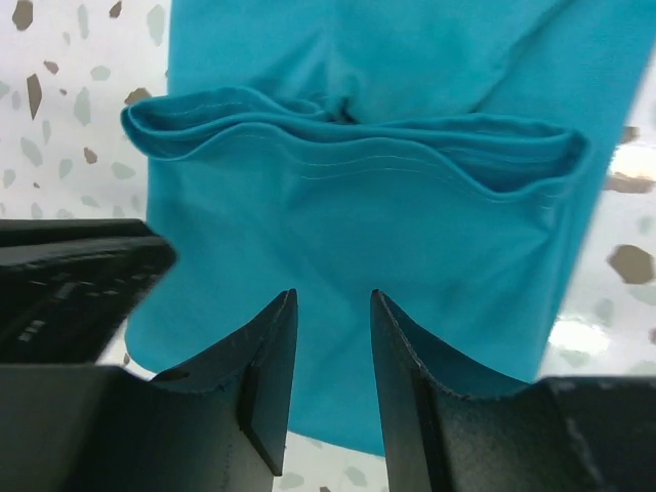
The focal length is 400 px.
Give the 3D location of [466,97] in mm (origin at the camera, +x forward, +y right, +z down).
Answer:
(175, 57, -67)

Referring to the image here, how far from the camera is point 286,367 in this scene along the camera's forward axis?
0.378 feet

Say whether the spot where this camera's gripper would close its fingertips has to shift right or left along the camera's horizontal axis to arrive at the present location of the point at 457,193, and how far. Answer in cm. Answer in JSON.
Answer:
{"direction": "right", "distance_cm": 5.4}

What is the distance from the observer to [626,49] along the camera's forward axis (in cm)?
16.2

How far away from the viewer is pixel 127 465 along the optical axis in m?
0.036

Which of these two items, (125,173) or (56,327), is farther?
(125,173)

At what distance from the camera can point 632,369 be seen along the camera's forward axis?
191mm

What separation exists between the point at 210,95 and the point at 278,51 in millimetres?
41

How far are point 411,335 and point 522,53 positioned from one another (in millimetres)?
141

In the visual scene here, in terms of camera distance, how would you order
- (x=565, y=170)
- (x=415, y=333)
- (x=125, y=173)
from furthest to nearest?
(x=125, y=173) > (x=565, y=170) > (x=415, y=333)

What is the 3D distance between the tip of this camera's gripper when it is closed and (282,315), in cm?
3.8

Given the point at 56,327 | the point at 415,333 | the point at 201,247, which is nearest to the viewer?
the point at 415,333

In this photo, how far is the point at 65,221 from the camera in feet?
0.448

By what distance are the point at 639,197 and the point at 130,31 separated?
0.882 ft

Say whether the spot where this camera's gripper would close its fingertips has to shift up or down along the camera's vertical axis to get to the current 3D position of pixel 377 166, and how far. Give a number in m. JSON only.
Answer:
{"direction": "up", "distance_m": 0.056}

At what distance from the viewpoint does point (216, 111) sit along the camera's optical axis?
0.180 meters

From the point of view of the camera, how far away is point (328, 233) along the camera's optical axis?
0.194 meters

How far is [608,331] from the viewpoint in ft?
0.623

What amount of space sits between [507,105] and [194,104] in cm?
14.0

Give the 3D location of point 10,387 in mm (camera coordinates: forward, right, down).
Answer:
(33, -27, 11)

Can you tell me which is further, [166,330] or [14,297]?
[166,330]

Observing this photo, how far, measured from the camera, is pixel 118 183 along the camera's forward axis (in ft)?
0.806

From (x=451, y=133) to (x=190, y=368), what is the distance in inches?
5.00

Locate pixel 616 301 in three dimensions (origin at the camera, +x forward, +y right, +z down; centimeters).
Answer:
(18.6, 13.1, 2.3)

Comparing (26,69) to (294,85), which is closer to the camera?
(294,85)

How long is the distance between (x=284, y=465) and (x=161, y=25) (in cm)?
27.3

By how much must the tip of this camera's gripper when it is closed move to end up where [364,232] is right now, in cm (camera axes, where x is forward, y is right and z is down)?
(4.3, 1.5, -2.8)
